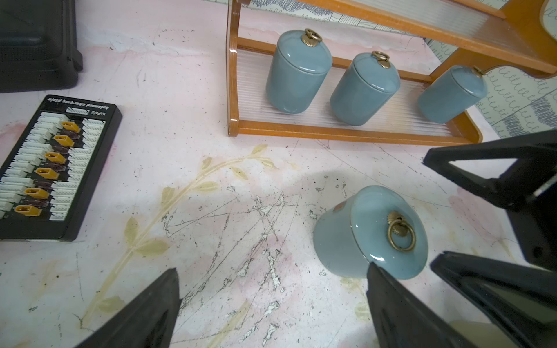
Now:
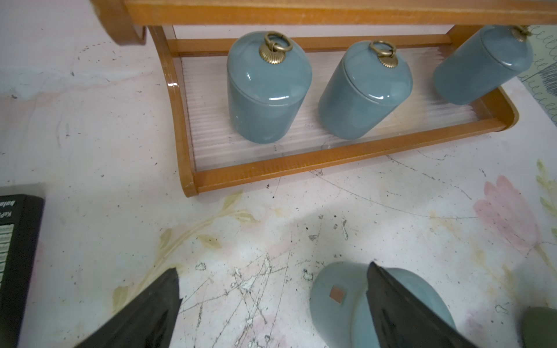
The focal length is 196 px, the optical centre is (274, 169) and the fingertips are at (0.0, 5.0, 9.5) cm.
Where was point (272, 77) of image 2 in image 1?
[307, 55]
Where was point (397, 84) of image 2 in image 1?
[389, 82]
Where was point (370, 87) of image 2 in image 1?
[372, 80]
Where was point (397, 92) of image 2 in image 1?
[390, 87]
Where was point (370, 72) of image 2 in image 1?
[372, 70]
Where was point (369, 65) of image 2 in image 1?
[371, 65]
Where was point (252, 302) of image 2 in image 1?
[268, 222]
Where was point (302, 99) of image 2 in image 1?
[323, 76]
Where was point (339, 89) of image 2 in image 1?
[348, 82]
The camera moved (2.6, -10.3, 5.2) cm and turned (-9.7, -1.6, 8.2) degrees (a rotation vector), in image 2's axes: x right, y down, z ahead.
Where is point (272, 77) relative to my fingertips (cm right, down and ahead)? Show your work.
Match in image 1: (307, 55)
Lens distortion: small, but non-square pixels can throw off triangulation
Depth by eye: about 15.7 cm
Right of the camera: about -0.1 cm
Down from the camera: about -6.9 cm
From the fingertips = (right, down, depth) - fingertips = (-0.1, -6.9, 15.7) - (0.0, 5.0, 9.5) = (-0.1, -11.9, 6.2) cm
Is that point where the fingertips would close? no
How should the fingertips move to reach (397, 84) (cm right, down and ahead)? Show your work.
Match in image 1: (389, 82)
Lens distortion: small
Corrected for the turn = (389, 82) rotated by (9.7, 1.6, -8.2) degrees = (391, 18)
Disparity in y = 18 - 84 = -66 px
Pixels from centre = 18 - 169 = -151 px
Depth = (focal length * move down - pixels from centre * move ahead) / disparity = (196 * (-10.3) - (-151) * 5.2) / (-66) = (-2018.8 - (-785.2)) / (-66) = -1233.6 / (-66) = 18.7 cm
Right of the camera: about 11.7 cm
Down from the camera: about -7.6 cm
From the fingertips = (right, down, depth) - fingertips = (11.7, -7.6, 18.7) - (0.0, 5.0, 9.5) = (11.7, -12.6, 9.2) cm
Is that point where the fingertips would close? no
